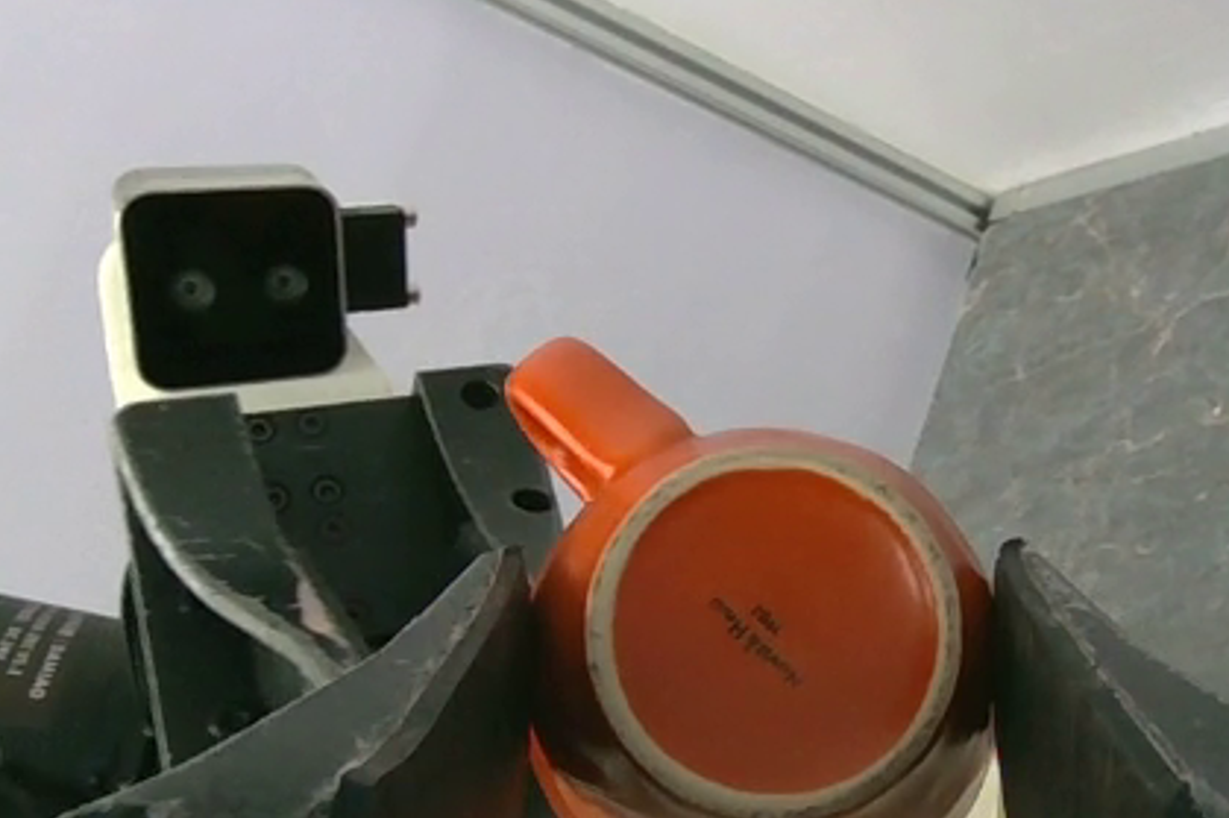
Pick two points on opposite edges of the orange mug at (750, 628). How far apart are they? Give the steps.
Actual size ≈ 4.6 cm
Endpoints: (542, 643), (987, 613)
Size in pixels = √((987 - 542)² + (643 - 613)²) = 446 px
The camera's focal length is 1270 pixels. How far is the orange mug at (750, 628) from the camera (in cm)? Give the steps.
Distance from the camera = focal length · actual size / size in pixels = 1270 · 4.6 / 446 = 13.1 cm
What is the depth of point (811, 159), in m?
0.947
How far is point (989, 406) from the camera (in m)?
0.829
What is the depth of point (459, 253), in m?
0.858
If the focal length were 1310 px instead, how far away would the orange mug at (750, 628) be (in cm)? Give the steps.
Distance from the camera = focal length · actual size / size in pixels = 1310 · 4.6 / 446 = 13.5 cm
